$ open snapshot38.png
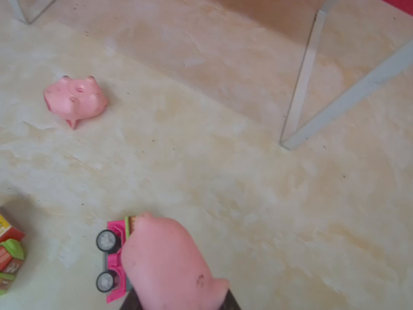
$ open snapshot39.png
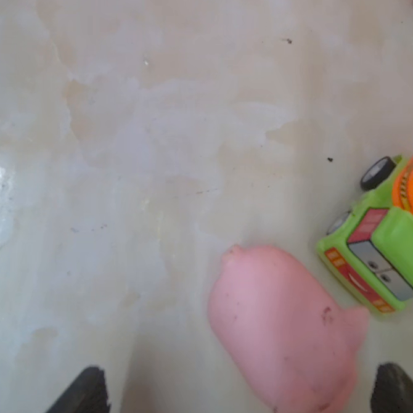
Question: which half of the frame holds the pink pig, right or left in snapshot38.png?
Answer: left

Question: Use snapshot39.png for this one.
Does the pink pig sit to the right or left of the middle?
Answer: right

